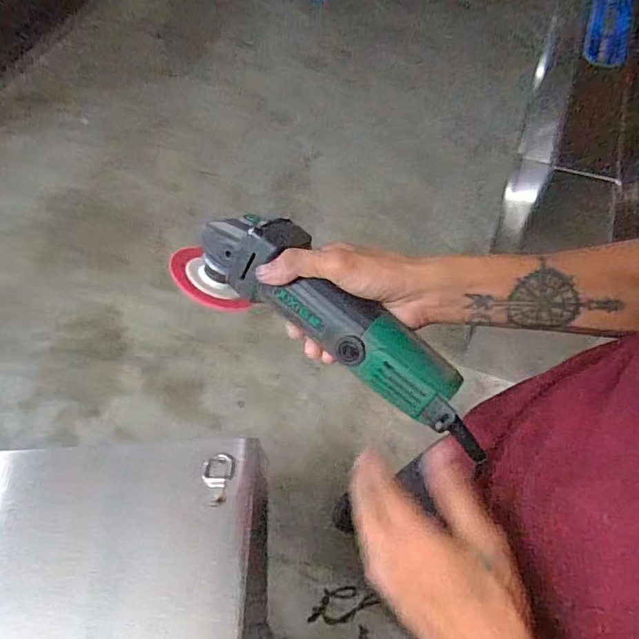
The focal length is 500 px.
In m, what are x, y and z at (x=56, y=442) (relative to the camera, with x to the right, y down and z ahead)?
(-0.795, 0.373, 1.510)

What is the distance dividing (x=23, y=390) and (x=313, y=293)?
1.530m

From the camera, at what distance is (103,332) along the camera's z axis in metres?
1.711

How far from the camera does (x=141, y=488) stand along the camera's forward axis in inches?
20.22

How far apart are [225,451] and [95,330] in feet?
4.430

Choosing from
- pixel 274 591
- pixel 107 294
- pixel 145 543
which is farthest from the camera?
pixel 107 294

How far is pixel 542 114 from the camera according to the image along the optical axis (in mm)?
2019

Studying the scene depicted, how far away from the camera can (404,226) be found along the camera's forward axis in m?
1.880

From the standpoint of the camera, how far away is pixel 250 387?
156.7 cm

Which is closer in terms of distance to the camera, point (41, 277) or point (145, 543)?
point (145, 543)

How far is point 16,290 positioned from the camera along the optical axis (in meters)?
1.933

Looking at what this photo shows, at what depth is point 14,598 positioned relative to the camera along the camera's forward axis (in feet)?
1.451

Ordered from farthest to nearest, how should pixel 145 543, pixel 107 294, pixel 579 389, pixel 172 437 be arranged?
pixel 107 294 > pixel 172 437 > pixel 145 543 > pixel 579 389

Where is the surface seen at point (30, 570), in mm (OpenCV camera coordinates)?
(-265, 231, 458)

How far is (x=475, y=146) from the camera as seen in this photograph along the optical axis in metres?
2.076

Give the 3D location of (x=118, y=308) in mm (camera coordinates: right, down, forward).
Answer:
(-708, -40, 1757)

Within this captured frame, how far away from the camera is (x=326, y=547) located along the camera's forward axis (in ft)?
4.268

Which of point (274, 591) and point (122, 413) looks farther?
point (122, 413)

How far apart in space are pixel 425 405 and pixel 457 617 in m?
0.142

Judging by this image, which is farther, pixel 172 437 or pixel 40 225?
pixel 40 225

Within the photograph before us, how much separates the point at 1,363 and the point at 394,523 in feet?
5.647

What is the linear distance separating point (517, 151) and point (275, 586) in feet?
6.029

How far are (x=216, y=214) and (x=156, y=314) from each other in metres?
0.583
